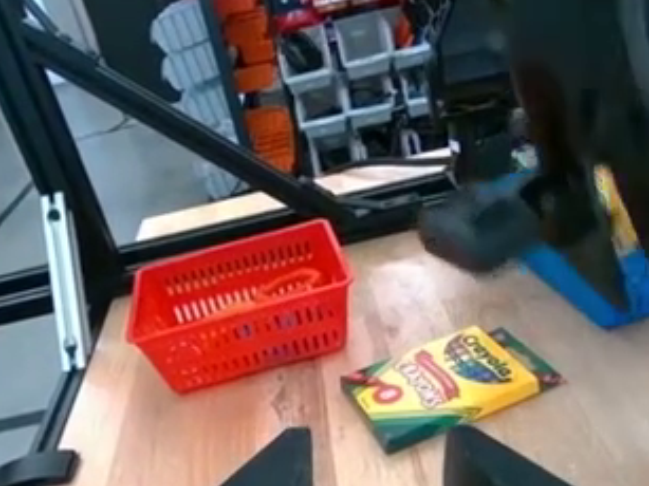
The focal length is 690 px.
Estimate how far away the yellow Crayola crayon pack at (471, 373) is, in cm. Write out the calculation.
Real size ≈ 11.5 cm
Edges: (364, 415), (532, 350)
Size in pixels = √((532 − 364)² + (415 − 350)²) = 180 px
Distance from the camera = focal length × real size / size in pixels = 690 × 11.5 / 180 = 44.1 cm
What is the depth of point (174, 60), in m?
2.503
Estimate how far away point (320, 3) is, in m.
2.067
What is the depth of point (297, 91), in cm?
215.6
